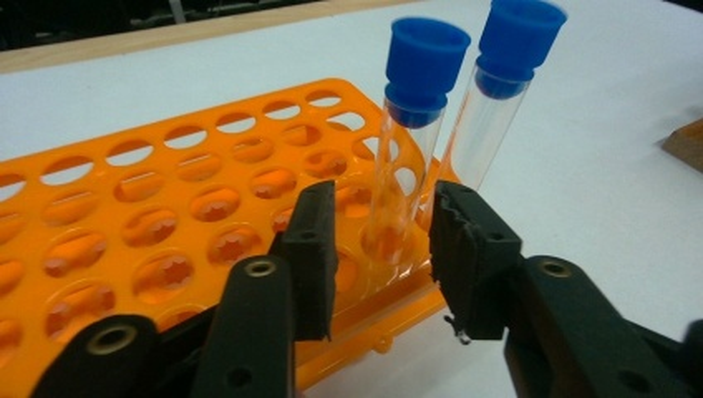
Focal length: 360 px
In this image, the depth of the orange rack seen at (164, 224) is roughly 12.7cm.
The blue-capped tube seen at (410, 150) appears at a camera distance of 8.8cm.
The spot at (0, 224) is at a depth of 12.3cm.
